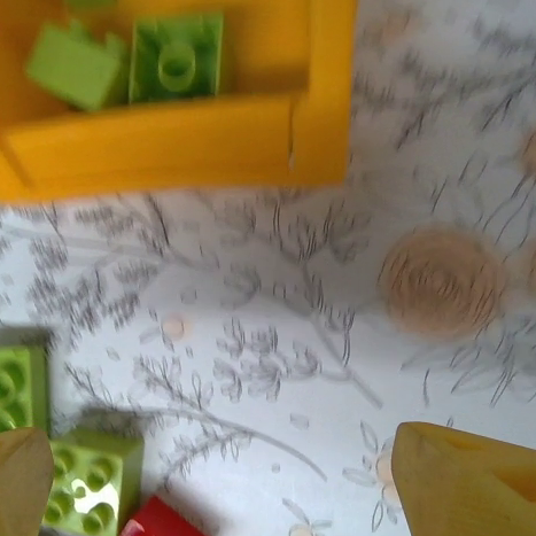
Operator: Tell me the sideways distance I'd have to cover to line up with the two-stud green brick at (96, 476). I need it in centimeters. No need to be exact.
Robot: 4 centimeters left
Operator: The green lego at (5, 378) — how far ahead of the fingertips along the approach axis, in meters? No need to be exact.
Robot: around 0.08 meters
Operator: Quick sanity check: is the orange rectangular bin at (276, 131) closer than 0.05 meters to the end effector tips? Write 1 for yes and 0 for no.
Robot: 0
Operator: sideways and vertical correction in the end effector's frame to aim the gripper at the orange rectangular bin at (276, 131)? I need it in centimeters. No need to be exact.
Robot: 2 centimeters right / 6 centimeters up
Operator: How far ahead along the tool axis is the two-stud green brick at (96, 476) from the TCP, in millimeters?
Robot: around 45 millimeters
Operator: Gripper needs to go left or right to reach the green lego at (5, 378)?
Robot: left
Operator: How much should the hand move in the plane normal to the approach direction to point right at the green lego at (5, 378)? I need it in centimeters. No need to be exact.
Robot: 9 centimeters left / 4 centimeters down
